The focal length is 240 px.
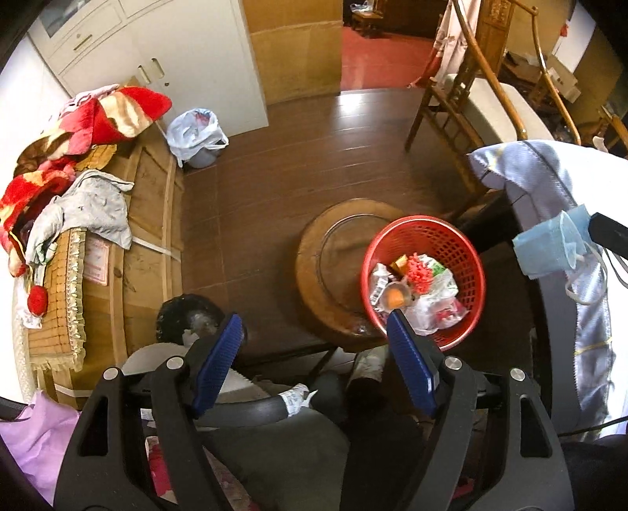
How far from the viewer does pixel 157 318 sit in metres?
0.630

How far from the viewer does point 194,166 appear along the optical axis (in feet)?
3.432

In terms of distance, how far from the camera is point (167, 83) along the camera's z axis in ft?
2.302

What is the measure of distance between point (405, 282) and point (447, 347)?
0.459 ft

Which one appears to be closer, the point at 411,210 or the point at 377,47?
the point at 411,210

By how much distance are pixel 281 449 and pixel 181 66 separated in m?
1.226

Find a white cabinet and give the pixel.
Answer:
(165, 51)

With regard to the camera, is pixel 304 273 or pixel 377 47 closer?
pixel 304 273

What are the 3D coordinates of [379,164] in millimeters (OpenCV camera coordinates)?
(313, -418, 1075)

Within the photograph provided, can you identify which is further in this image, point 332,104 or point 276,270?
point 332,104

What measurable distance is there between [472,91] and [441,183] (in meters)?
0.508

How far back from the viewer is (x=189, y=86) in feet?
2.519

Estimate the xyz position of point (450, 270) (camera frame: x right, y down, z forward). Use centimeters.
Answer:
(24.8, 3.4, 39.1)

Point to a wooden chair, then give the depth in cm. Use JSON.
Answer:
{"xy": [467, 98], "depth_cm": 56.4}

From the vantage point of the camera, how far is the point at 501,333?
769mm

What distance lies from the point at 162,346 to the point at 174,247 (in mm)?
695

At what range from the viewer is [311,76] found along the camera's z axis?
1237 millimetres

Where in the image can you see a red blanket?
[118, 114]

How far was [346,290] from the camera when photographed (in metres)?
0.502

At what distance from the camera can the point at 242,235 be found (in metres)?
0.970
